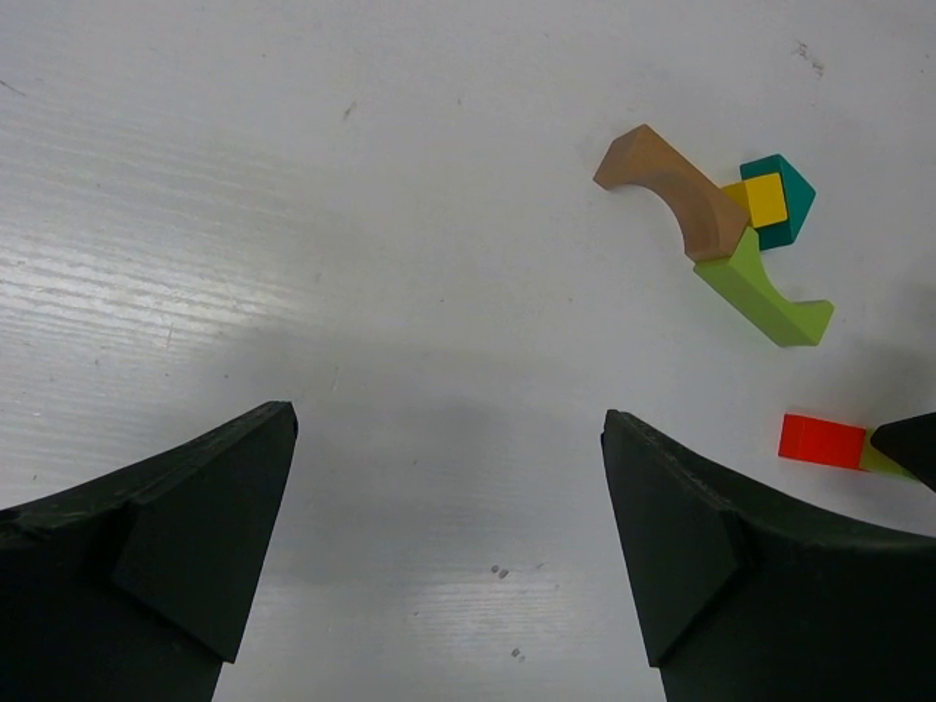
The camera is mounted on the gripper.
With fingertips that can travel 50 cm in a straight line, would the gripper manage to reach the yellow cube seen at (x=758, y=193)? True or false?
True.

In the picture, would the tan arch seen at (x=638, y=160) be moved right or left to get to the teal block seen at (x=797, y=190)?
Right.

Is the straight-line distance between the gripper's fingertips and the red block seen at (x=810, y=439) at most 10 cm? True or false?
False.

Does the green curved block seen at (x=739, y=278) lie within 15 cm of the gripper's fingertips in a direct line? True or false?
False.

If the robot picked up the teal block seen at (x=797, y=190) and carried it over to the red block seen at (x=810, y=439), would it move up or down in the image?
Down.

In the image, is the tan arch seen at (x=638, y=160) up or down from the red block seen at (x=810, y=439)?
Up.

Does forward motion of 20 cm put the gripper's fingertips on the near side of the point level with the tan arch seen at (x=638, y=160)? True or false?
False.

